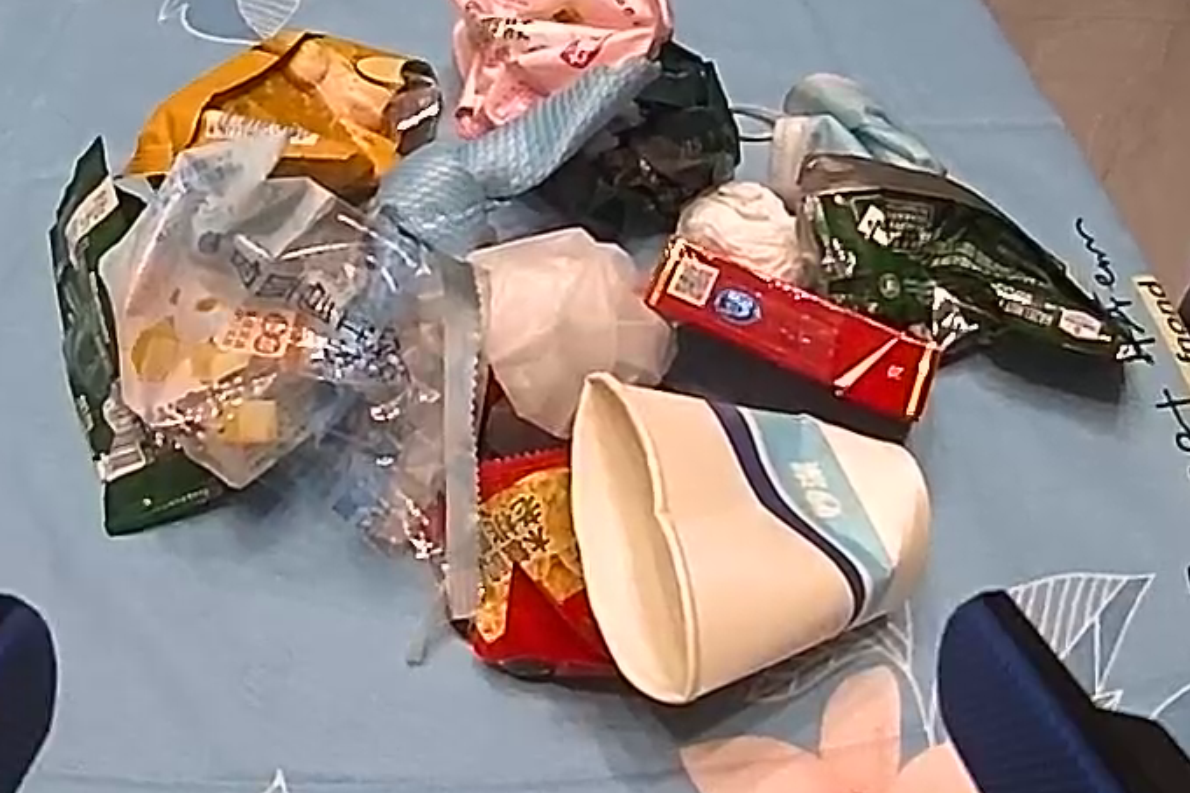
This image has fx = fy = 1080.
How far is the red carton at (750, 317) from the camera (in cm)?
32.7
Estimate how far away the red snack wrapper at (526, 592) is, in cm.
30.5
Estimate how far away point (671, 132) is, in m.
0.363
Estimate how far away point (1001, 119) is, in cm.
44.3
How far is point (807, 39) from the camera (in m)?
0.489
